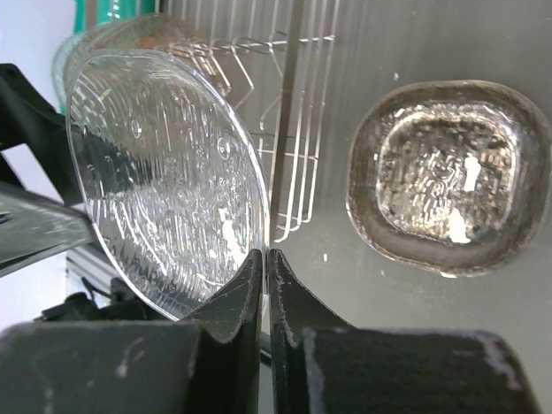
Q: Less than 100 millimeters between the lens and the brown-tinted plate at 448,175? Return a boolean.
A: false
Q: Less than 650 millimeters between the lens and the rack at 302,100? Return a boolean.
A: true
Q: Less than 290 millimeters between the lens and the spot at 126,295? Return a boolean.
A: false
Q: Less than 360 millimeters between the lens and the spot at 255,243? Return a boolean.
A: true
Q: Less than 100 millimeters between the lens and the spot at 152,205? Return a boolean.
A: false
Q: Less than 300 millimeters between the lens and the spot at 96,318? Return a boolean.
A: false
